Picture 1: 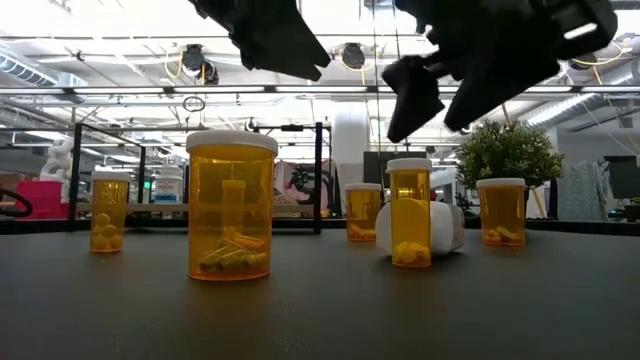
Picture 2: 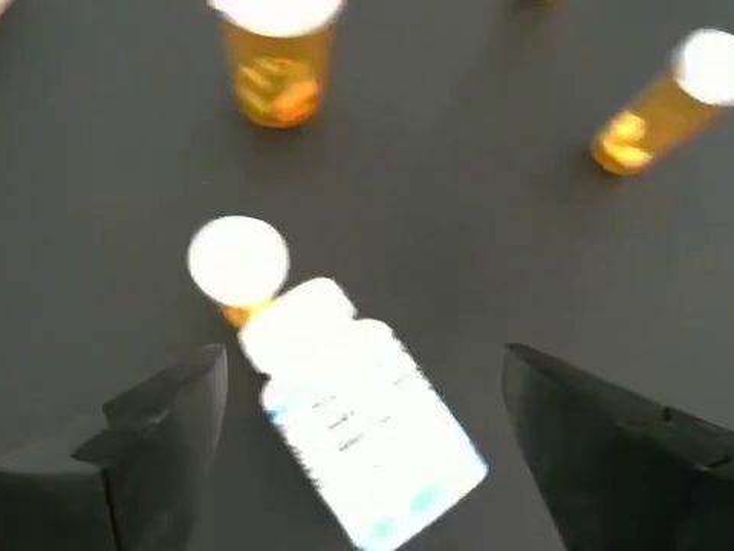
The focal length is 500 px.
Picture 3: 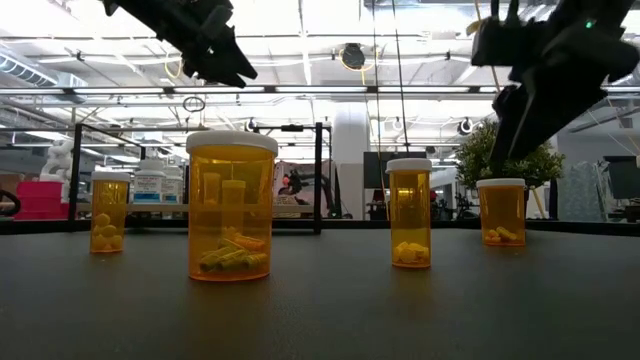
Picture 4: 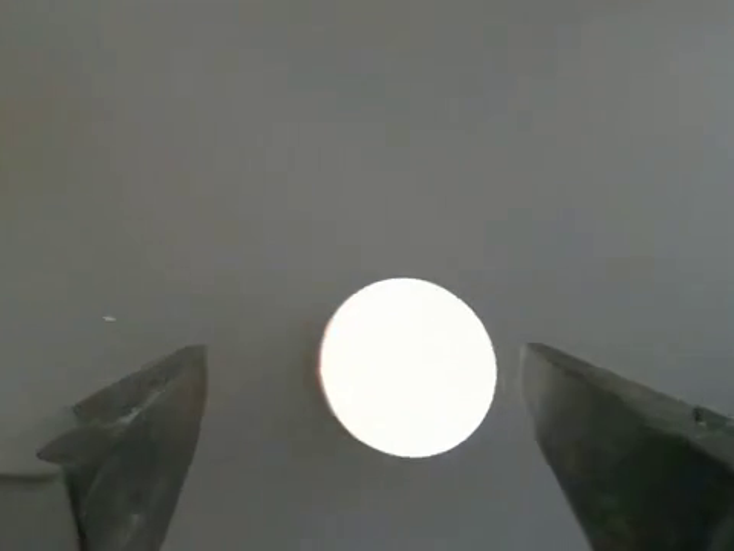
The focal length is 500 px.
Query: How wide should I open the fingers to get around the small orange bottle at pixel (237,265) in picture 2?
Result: Approx. 30 millimeters.
